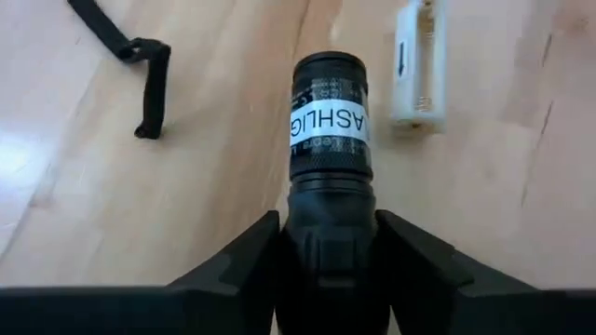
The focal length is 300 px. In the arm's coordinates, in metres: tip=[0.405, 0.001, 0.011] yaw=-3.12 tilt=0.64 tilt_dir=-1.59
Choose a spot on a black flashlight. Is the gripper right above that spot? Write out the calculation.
Black flashlight: pixel (329, 140)
Where the gripper would land: (328, 222)
Gap right in the picture ≈ -0.003 m
Gap up in the picture ≈ 0.020 m
Picture right, in the arm's axes = (cos(yaw), sin(yaw)) = (cos(-3.12), sin(-3.12)) = (-1.000, -0.022)
Picture up, in the arm's axes = (-sin(yaw), cos(yaw)) = (0.022, -1.000)
Move = gap right × picture right + gap up × picture up = -0.003 × (-1.000, -0.022) + 0.020 × (0.022, -1.000) = (0.003, -0.020) m
Goal = tip + move = (0.405, 0.001) + (0.003, -0.020) = (0.408, -0.019) m
Length of the move = √(0.003² + (-0.020)²) = 0.02022 m
Lined up (within 0.02 m)? 0.02022 ≥ 0.02, so no
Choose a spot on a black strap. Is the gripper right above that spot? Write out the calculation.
Black strap: pixel (156, 82)
Where the gripper would land: (328, 222)
Gap right in the picture ≈ -0.068 m
Gap up in the picture ≈ 0.056 m
Picture right, in the arm's axes = (cos(yaw), sin(yaw)) = (cos(-3.12), sin(-3.12)) = (-1.000, -0.022)
Picture up, in the arm's axes = (-sin(yaw), cos(yaw)) = (0.022, -1.000)
Move = gap right × picture right + gap up × picture up = -0.068 × (-1.000, -0.022) + 0.056 × (0.022, -1.000) = (0.069, -0.055) m
Goal = tip + move = (0.405, 0.001) + (0.069, -0.055) = (0.474, -0.054) m
Length of the move = √(0.069² + (-0.055)²) = 0.088 m
Lined up (within 0.02 m)? 0.088 ≥ 0.02, so no
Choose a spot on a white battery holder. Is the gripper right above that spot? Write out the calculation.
White battery holder: pixel (416, 65)
Where the gripper would land: (328, 222)
Gap right in the picture ≈ 0.038 m
Gap up in the picture ≈ 0.065 m
Picture right, in the arm's axes = (cos(yaw), sin(yaw)) = (cos(-3.12), sin(-3.12)) = (-1.000, -0.022)
Picture up, in the arm's axes = (-sin(yaw), cos(yaw)) = (0.022, -1.000)
Move = gap right × picture right + gap up × picture up = 0.038 × (-1.000, -0.022) + 0.065 × (0.022, -1.000) = (-0.037, -0.066) m
Goal = tip + move = (0.405, 0.001) + (-0.037, -0.066) = (0.368, -0.065) m
Length of the move = √((-0.037)² + (-0.066)²) = 0.076 m
Lined up (within 0.02 m)? 0.076 ≥ 0.02, so no
